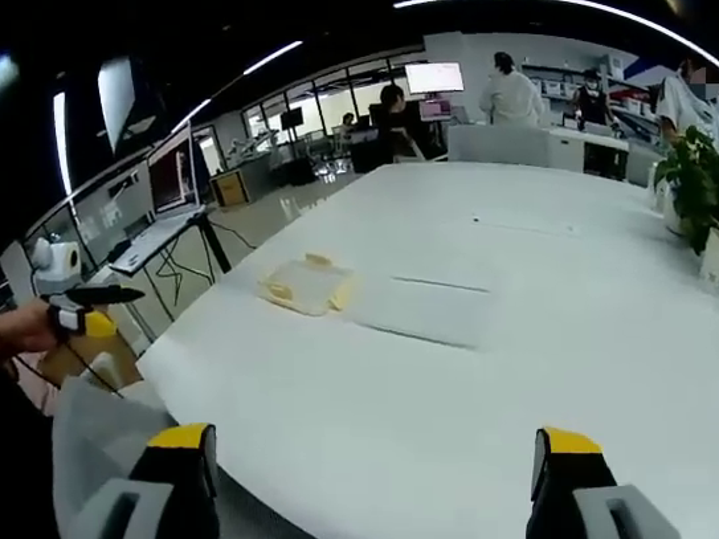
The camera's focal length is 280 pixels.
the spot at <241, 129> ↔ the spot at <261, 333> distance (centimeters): 665.9
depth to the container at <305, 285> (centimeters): 46.3
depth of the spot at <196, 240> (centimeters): 374.6
